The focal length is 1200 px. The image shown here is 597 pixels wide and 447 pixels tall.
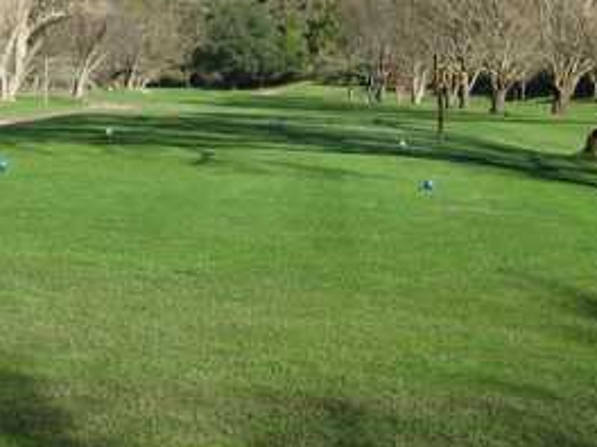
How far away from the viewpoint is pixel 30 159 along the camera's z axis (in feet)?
68.8

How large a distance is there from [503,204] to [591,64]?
5119 cm

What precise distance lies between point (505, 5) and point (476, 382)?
49.5 metres

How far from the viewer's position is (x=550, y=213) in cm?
1558

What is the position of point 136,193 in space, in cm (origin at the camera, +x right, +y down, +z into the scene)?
(-220, -41, 1627)

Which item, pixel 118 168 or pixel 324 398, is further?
pixel 118 168

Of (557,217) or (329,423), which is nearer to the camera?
(329,423)

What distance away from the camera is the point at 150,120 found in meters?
38.9

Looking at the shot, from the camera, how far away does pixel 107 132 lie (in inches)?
1157

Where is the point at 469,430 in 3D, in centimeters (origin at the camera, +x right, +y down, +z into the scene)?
(84, 102, 623)

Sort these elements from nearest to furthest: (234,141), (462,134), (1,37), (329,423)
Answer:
1. (329,423)
2. (234,141)
3. (462,134)
4. (1,37)

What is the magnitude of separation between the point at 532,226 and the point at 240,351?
23.7 ft

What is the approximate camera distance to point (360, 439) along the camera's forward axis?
5.98 meters

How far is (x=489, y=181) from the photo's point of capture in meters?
19.1

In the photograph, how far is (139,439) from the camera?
5808 millimetres

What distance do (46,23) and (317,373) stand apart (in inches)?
2424

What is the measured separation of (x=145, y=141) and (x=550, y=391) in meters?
20.3

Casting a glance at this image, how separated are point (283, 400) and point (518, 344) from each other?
7.60 feet

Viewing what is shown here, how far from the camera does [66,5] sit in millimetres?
64831

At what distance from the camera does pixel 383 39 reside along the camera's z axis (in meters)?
71.9

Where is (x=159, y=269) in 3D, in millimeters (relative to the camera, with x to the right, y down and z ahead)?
(-1228, 409, 10620)

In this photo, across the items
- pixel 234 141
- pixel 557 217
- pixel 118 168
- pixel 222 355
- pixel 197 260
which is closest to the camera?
pixel 222 355

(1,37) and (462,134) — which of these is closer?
(462,134)
